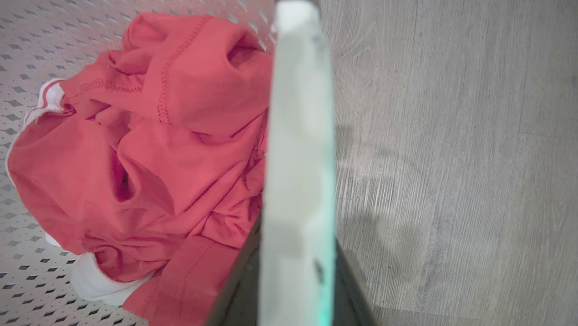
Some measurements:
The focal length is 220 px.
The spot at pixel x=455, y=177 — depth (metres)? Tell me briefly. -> The spot at pixel x=455, y=177 has a depth from the camera of 0.348 metres.
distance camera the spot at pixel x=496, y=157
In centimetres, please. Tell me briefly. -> The spot at pixel x=496, y=157 appears at a camera distance of 34.1 centimetres.
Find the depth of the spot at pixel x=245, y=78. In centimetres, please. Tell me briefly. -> The camera sees the spot at pixel x=245, y=78 at a depth of 11.3 centimetres.
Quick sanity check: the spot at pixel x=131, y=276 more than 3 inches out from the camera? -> Yes.
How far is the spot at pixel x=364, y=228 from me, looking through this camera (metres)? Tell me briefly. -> The z-distance from the camera to the spot at pixel x=364, y=228 is 0.358 metres.
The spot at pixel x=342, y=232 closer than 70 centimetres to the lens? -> Yes.
